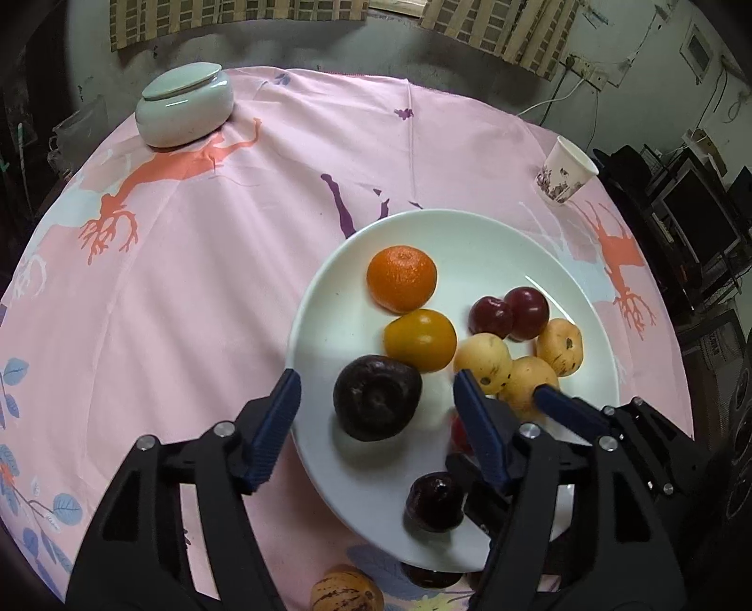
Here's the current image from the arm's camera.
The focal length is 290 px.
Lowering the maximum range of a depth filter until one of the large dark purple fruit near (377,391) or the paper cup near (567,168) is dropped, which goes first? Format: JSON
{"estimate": "the paper cup"}
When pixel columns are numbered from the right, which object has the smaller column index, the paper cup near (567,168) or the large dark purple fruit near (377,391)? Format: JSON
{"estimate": "the paper cup"}
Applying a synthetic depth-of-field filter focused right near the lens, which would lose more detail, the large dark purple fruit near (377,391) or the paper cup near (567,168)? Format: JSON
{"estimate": "the paper cup"}
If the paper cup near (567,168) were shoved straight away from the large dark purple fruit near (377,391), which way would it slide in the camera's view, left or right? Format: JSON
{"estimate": "right"}
